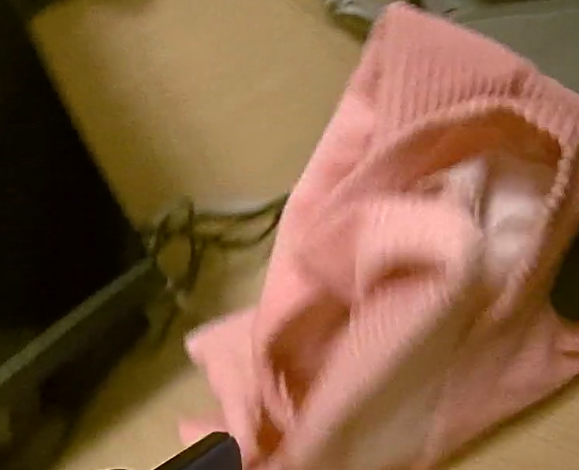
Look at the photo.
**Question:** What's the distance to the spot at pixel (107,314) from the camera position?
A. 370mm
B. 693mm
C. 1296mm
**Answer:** A

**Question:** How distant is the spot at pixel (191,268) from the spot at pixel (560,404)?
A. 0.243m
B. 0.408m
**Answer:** B

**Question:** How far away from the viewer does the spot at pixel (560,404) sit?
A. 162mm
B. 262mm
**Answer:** B

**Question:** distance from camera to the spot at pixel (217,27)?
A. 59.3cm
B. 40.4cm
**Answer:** A

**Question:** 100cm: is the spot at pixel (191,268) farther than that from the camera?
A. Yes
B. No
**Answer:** B

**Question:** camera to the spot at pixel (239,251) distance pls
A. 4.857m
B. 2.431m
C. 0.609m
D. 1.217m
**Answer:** C

